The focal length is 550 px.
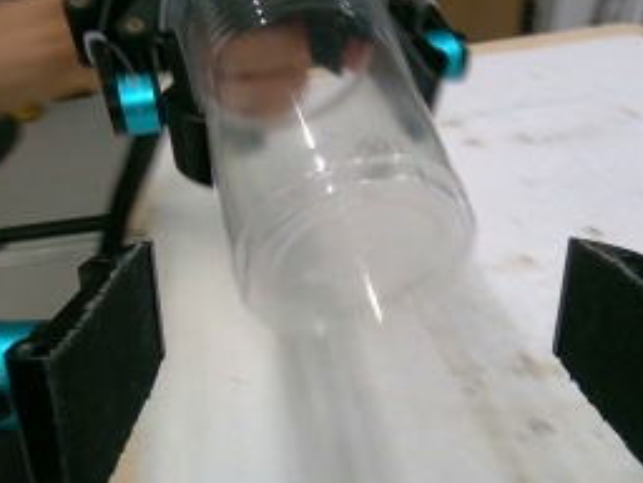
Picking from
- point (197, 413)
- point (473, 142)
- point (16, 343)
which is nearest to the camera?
point (16, 343)

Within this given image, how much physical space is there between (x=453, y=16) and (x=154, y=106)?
2020 millimetres

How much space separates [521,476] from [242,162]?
16.3 centimetres

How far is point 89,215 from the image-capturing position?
56.38 inches

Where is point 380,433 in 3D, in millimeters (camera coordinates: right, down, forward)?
(24, 78, 220)

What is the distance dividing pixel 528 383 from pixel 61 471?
21.1 cm

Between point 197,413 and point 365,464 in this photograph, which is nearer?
point 365,464

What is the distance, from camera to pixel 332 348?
25.9 centimetres

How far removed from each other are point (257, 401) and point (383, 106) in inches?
6.41

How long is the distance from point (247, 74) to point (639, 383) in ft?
0.30

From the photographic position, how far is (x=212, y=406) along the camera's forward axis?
0.24 metres

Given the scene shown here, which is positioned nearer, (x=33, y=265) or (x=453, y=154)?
(x=453, y=154)

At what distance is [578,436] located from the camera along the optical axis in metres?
0.21

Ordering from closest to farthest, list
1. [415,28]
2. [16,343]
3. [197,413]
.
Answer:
[16,343] → [415,28] → [197,413]

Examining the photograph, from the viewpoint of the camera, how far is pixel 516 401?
0.751ft

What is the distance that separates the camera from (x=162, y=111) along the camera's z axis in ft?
0.47

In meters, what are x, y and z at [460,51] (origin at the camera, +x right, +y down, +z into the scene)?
(0.038, -0.052, 0.151)

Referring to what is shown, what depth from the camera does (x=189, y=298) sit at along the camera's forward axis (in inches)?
11.60

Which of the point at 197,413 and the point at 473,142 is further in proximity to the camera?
the point at 473,142

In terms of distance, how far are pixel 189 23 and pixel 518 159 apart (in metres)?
0.31

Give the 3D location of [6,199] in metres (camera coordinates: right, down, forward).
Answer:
(-0.907, -0.119, 1.532)

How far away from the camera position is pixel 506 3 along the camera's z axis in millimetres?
1945

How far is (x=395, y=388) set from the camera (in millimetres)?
238
